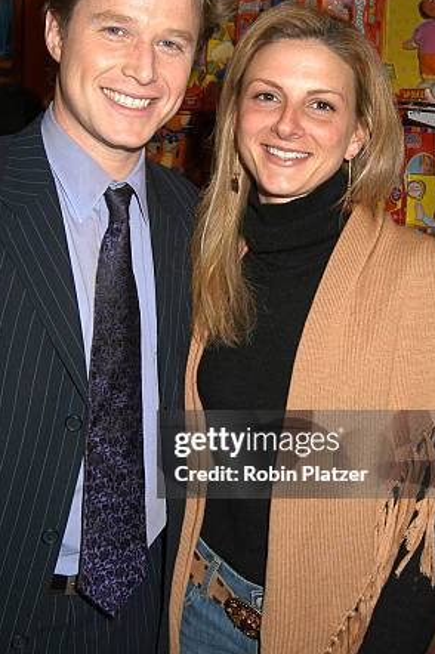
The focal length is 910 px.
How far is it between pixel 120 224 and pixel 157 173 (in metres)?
0.35

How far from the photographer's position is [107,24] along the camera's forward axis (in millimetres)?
1546

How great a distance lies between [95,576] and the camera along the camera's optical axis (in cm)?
149

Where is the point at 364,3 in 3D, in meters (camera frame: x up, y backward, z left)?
(0.85, -2.38, -0.39)

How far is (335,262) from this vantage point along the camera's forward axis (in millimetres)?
1566

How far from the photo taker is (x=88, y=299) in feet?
4.99

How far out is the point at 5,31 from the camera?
501cm

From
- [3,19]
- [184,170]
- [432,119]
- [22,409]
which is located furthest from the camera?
[3,19]

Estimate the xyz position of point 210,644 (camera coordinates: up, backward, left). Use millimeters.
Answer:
(-569, -1654, 12)

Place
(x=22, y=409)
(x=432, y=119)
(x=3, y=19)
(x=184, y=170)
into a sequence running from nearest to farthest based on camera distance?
(x=22, y=409) → (x=432, y=119) → (x=184, y=170) → (x=3, y=19)

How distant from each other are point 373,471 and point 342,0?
135 cm

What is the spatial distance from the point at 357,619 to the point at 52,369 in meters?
0.64

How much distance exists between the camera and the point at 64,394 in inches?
57.1

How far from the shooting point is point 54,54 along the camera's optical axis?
5.51 ft

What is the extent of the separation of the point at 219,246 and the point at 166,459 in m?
0.42

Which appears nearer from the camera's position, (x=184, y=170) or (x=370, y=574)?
(x=370, y=574)

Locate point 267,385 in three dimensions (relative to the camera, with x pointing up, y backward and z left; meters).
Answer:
(-0.10, -1.59, -0.09)

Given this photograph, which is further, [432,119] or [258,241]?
[432,119]

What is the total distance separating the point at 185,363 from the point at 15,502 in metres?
0.42

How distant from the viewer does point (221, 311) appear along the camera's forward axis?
1.64 meters

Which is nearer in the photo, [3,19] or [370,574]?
[370,574]

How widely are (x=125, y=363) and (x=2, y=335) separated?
210 millimetres

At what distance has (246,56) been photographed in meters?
1.71
